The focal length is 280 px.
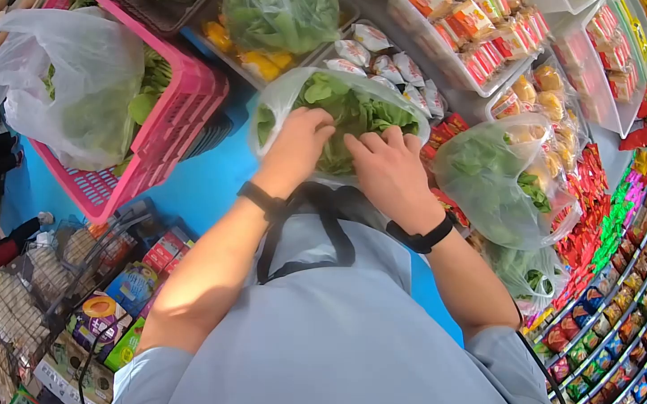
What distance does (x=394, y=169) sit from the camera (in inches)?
14.33

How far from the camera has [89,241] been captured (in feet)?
3.594

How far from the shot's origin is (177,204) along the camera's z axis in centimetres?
145.9

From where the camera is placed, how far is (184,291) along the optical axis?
30.8cm

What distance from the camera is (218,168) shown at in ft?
5.334

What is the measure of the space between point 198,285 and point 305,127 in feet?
0.853

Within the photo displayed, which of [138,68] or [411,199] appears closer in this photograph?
[411,199]

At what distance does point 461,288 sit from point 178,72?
1.870ft

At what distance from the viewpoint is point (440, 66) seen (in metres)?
0.531

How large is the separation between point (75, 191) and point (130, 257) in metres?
1.199

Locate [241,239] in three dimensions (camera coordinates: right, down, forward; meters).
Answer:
(-0.107, 0.049, 0.349)

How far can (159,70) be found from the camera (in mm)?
533

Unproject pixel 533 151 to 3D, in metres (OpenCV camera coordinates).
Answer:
(0.322, -0.079, 0.329)

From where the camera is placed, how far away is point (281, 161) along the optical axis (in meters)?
0.374

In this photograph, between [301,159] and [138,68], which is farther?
[138,68]

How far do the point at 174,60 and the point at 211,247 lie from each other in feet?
1.075

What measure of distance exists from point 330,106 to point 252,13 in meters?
0.216

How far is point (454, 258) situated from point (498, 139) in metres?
0.213

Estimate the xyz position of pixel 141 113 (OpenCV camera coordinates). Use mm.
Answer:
(-404, -200, 493)

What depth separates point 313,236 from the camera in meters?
0.482
